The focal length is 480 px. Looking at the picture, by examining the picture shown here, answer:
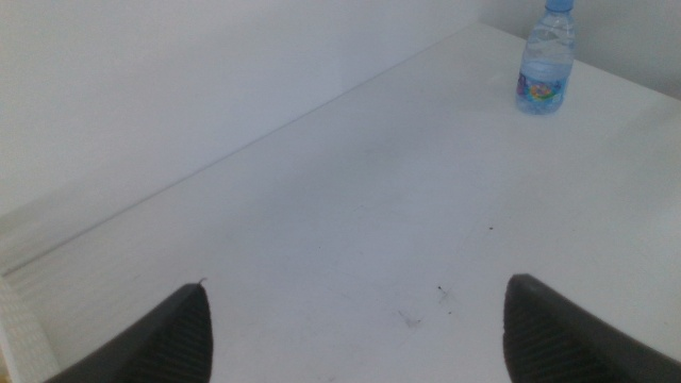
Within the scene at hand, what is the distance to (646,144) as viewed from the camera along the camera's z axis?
2.015ft

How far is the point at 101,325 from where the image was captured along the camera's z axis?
1.726 feet

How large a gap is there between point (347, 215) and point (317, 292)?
0.11 m

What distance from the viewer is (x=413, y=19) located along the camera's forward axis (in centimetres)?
77.6

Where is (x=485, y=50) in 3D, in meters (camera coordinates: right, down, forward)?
(0.233, -0.239, 0.804)

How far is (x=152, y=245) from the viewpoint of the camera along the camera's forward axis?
596 mm

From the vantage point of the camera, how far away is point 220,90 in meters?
0.63

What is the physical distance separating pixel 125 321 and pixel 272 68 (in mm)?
367

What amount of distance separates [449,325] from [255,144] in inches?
15.19

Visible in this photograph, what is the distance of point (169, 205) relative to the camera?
2.098 ft

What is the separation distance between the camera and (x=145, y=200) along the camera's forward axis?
65.2cm

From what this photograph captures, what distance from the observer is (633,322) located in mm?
457

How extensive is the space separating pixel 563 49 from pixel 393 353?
431mm

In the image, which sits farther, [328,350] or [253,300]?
[253,300]

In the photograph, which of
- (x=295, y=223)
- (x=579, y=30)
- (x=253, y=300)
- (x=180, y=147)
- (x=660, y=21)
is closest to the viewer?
(x=253, y=300)

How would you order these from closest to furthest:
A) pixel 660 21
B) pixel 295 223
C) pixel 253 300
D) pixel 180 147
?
pixel 253 300 < pixel 295 223 < pixel 180 147 < pixel 660 21

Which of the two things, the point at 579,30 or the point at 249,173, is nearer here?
the point at 249,173

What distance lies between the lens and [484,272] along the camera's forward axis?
1.681 feet

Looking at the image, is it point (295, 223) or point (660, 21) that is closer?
point (295, 223)

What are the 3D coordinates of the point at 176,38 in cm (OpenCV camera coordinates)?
(-19.5, -17.8, 55.5)

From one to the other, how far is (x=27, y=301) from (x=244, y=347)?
27.7 cm

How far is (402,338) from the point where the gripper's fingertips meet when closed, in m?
0.38

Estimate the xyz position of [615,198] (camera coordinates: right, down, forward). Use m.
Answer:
(0.312, 0.005, 0.561)

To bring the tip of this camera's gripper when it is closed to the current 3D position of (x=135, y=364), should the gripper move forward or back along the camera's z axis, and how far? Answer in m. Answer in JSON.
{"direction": "back", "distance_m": 0.037}

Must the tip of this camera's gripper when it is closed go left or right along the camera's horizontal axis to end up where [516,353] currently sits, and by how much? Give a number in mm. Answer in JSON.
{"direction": "right", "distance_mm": 35}

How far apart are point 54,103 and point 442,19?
1.957 feet

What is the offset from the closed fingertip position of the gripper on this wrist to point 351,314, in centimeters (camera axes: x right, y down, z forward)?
(0.2, 9.6, 37.9)
